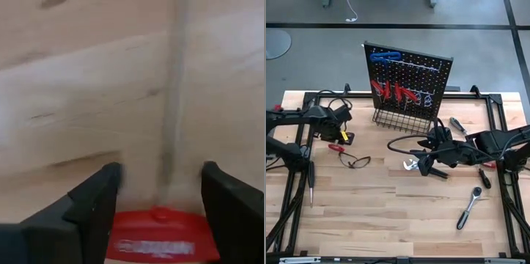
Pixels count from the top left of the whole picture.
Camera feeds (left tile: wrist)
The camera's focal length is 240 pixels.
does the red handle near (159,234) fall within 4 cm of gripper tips yes
